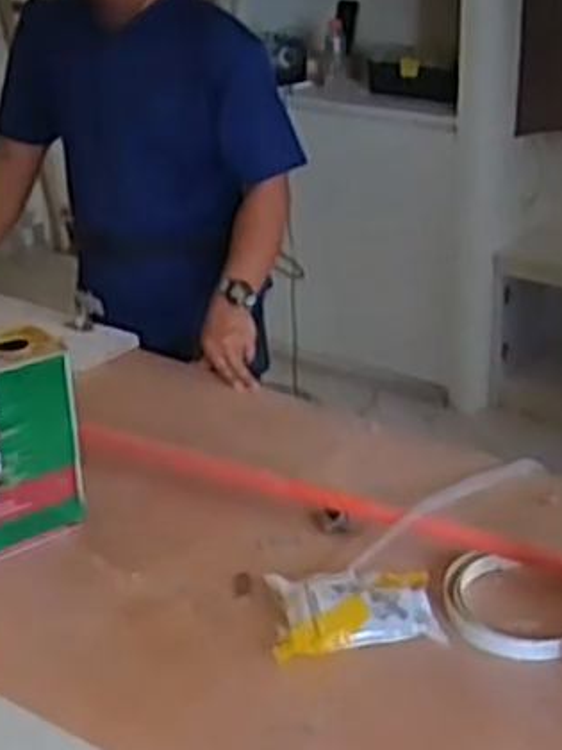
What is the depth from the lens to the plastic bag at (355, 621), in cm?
120.4
